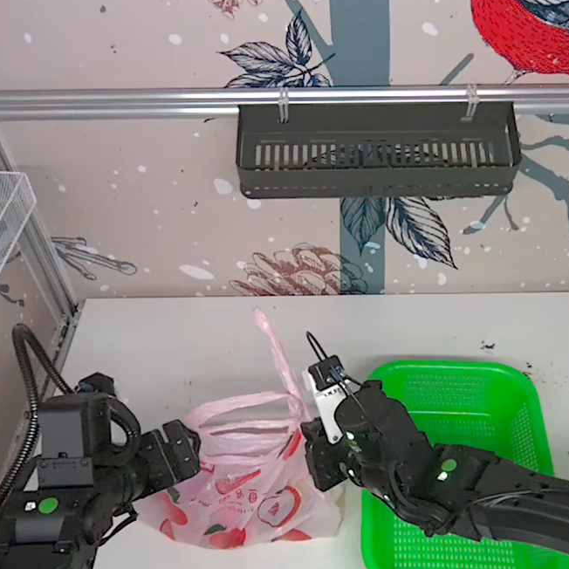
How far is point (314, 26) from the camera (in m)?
0.918
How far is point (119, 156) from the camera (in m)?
1.057
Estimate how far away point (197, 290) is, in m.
1.277
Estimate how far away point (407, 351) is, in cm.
121.0
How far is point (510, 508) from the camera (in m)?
0.553
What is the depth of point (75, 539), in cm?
51.8
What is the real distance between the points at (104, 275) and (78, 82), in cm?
39.3
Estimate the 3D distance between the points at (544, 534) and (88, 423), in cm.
42.7
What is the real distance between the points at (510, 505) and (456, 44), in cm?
70.1
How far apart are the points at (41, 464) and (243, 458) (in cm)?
28.5
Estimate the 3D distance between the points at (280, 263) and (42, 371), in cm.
50.0
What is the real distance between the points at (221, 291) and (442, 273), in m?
0.443
